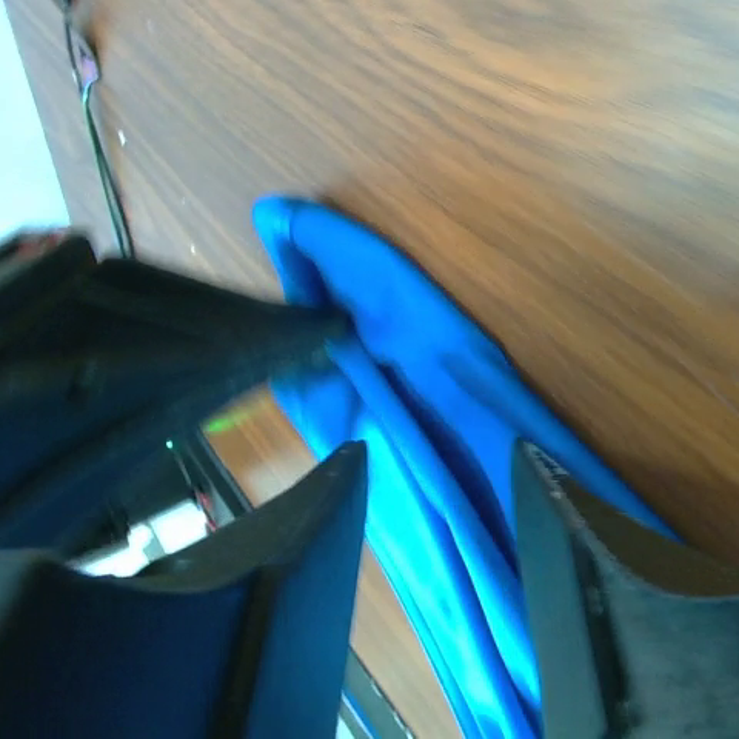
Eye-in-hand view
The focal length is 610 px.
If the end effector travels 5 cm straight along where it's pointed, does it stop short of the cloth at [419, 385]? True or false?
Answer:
False
